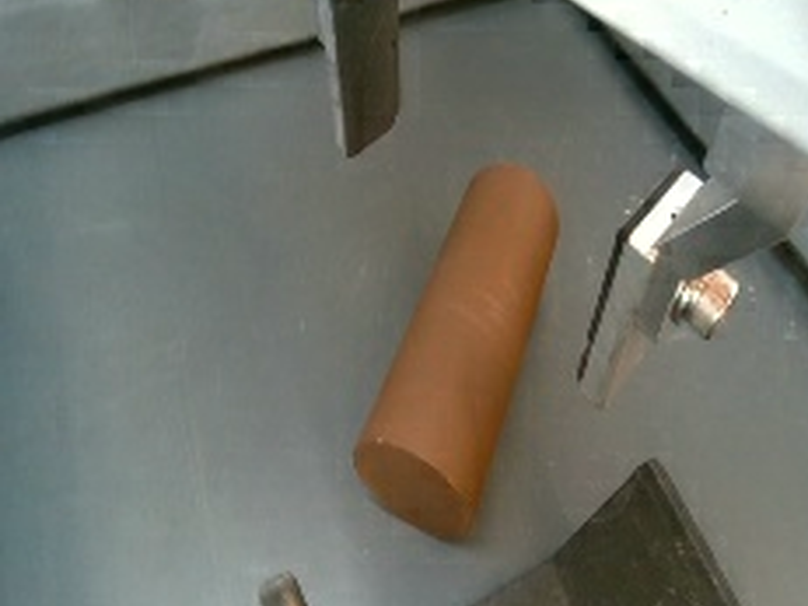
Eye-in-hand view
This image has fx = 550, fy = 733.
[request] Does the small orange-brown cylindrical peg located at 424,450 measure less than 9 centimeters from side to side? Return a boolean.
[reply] true
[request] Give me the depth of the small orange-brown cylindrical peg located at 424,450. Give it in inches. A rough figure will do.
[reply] 6 inches
